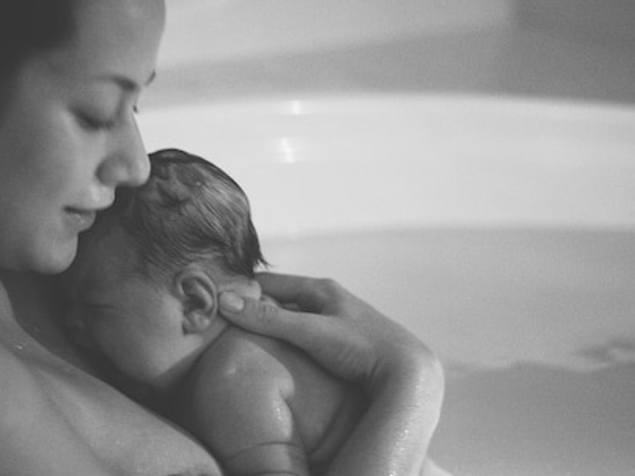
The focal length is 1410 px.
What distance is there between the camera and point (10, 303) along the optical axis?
3.63 ft

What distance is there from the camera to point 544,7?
2819mm

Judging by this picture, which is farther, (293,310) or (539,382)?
(539,382)

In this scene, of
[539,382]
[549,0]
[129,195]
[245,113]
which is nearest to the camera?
[129,195]

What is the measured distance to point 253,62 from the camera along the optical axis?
7.63ft

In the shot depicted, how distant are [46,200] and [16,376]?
13cm

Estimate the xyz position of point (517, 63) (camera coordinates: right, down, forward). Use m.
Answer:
(0.34, -0.30, 2.46)

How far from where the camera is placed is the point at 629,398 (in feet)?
5.09

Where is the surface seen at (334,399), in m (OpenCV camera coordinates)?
(0.01, 0.14, 1.19)

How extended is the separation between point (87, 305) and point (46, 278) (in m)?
0.05

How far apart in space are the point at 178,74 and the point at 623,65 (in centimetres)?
84

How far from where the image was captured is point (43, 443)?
908mm

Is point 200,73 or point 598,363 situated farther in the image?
point 200,73

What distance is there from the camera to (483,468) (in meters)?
1.38

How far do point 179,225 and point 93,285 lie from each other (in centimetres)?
9

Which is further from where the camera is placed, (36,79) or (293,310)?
(293,310)

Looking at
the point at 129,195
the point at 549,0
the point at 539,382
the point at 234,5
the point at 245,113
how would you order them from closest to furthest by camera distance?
1. the point at 129,195
2. the point at 539,382
3. the point at 245,113
4. the point at 234,5
5. the point at 549,0

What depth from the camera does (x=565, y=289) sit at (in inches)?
71.2

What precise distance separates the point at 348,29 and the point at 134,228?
145 centimetres

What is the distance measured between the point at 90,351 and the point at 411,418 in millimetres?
277

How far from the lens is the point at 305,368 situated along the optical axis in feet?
3.92

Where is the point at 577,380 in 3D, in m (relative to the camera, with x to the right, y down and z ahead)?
(0.29, 0.16, 1.58)

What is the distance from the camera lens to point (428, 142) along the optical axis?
2037 millimetres
